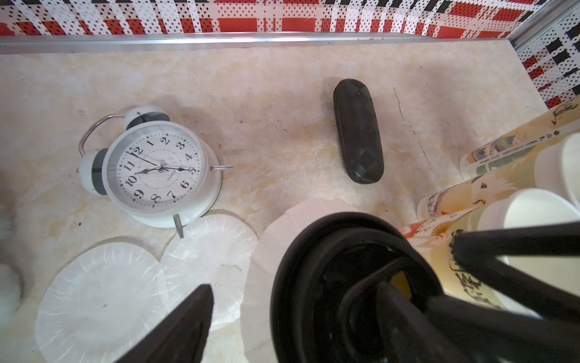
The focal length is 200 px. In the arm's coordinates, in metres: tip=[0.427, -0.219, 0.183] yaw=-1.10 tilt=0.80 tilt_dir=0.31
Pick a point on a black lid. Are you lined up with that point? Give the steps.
Black lid: at (301, 257)
Going straight down, the gripper lands at: (293, 294)
Error right in the image: about 0.003 m
Error up in the image: about 0.015 m
Image right, in the arm's axes = (cos(yaw), sin(yaw)) = (cos(-1.10), sin(-1.10)) = (0.454, -0.891)
Image up, in the arm's axes = (-sin(yaw), cos(yaw)) = (0.891, 0.454)
Move = error right * image right + error up * image up = 0.003 * (0.454, -0.891) + 0.015 * (0.891, 0.454) = (0.015, 0.004) m
New position = tip + move = (0.427, -0.219) + (0.015, 0.004) = (0.442, -0.215) m
Length of the move = sqrt(0.015^2 + 0.004^2) = 0.016 m
Lined up (within 0.02 m)? 0.016 < 0.02, so yes
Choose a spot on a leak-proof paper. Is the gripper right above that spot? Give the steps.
Leak-proof paper: at (292, 226)
Going straight down, the gripper lands at: (293, 294)
Error right in the image: about -0.001 m
Error up in the image: about 0.029 m
Image right, in the arm's axes = (cos(yaw), sin(yaw)) = (cos(-1.10), sin(-1.10)) = (0.454, -0.891)
Image up, in the arm's axes = (-sin(yaw), cos(yaw)) = (0.891, 0.454)
Move = error right * image right + error up * image up = -0.001 * (0.454, -0.891) + 0.029 * (0.891, 0.454) = (0.025, 0.014) m
New position = tip + move = (0.427, -0.219) + (0.025, 0.014) = (0.452, -0.205) m
Length of the move = sqrt(0.025^2 + 0.014^2) = 0.029 m
Lined up (within 0.02 m)? 0.029 >= 0.02, so no
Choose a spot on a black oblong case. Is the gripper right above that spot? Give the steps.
Black oblong case: at (358, 132)
Going straight down, the gripper lands at: (293, 294)
Error right in the image: about 0.118 m
Error up in the image: about 0.171 m
Image right, in the arm's axes = (cos(yaw), sin(yaw)) = (cos(-1.10), sin(-1.10)) = (0.454, -0.891)
Image up, in the arm's axes = (-sin(yaw), cos(yaw)) = (0.891, 0.454)
Move = error right * image right + error up * image up = 0.118 * (0.454, -0.891) + 0.171 * (0.891, 0.454) = (0.206, -0.028) m
New position = tip + move = (0.427, -0.219) + (0.206, -0.028) = (0.633, -0.247) m
Length of the move = sqrt(0.206^2 + (-0.028)^2) = 0.208 m
Lined up (within 0.02 m)? 0.208 >= 0.02, so no
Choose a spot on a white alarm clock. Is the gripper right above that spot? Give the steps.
White alarm clock: at (156, 170)
Going straight down, the gripper lands at: (293, 294)
Error right in the image: about -0.133 m
Error up in the image: about 0.099 m
Image right, in the arm's axes = (cos(yaw), sin(yaw)) = (cos(-1.10), sin(-1.10)) = (0.454, -0.891)
Image up, in the arm's axes = (-sin(yaw), cos(yaw)) = (0.891, 0.454)
Move = error right * image right + error up * image up = -0.133 * (0.454, -0.891) + 0.099 * (0.891, 0.454) = (0.028, 0.163) m
New position = tip + move = (0.427, -0.219) + (0.028, 0.163) = (0.455, -0.056) m
Length of the move = sqrt(0.028^2 + 0.163^2) = 0.165 m
Lined up (within 0.02 m)? 0.165 >= 0.02, so no
